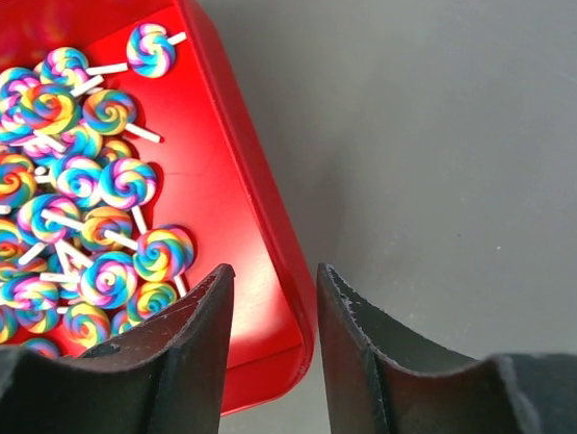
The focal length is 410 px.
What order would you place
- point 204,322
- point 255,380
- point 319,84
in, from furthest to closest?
1. point 319,84
2. point 255,380
3. point 204,322

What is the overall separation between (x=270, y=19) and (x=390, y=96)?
7.0 centimetres

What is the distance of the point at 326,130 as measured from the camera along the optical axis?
200 mm

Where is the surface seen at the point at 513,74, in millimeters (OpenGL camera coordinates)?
(105, 66, -189)

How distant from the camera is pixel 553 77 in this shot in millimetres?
187

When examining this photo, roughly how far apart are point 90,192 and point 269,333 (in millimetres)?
112

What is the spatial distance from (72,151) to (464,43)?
7.65 inches

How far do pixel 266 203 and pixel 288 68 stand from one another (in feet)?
0.25

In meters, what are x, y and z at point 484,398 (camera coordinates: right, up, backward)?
(0.018, -0.017, -0.037)

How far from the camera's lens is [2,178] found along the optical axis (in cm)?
18.9

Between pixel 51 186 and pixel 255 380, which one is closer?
pixel 255 380

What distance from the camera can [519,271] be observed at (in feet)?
0.63

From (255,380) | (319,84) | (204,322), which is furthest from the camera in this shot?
(319,84)

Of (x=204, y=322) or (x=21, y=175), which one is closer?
(x=204, y=322)

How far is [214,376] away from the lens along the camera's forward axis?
107 millimetres

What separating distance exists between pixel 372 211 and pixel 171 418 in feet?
0.49

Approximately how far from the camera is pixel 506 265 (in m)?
0.19

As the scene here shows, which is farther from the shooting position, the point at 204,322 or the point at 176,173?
the point at 176,173

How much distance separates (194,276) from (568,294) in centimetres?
18.0

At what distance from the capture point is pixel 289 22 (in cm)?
20.0

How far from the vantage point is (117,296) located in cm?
19.9

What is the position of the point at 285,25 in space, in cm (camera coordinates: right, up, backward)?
(-0.2, 9.4, -20.0)

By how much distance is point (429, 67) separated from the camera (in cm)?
19.3
